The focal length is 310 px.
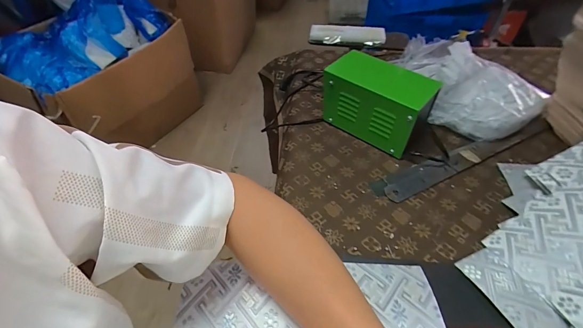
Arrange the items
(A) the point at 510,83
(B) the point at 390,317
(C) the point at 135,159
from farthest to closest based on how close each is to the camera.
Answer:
1. (A) the point at 510,83
2. (B) the point at 390,317
3. (C) the point at 135,159

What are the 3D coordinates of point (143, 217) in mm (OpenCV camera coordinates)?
(-112, 40, 237)

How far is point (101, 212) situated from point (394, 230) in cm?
33.8

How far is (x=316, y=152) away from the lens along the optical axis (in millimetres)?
517

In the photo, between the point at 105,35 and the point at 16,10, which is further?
the point at 16,10

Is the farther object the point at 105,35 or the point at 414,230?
the point at 105,35

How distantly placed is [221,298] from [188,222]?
11.8 centimetres

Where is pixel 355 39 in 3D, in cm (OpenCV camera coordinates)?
(16.6, -32.5, 82.0)

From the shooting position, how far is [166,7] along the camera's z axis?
1707 mm

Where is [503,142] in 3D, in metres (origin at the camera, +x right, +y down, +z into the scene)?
(0.353, -0.036, 0.522)

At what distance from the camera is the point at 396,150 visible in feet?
1.640

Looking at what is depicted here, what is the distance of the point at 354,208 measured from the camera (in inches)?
17.34

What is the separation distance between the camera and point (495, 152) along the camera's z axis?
51.0 cm

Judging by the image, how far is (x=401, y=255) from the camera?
395mm

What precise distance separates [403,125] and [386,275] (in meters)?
0.221

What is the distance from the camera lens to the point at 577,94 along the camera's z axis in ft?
1.551

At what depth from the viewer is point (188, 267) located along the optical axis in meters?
0.274

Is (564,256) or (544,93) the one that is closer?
(564,256)

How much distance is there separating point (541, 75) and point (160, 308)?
1.252 metres

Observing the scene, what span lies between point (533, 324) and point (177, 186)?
38.3 cm

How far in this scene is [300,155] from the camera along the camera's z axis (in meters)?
0.509

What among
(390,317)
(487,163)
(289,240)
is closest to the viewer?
(289,240)

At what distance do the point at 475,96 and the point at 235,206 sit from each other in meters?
0.442
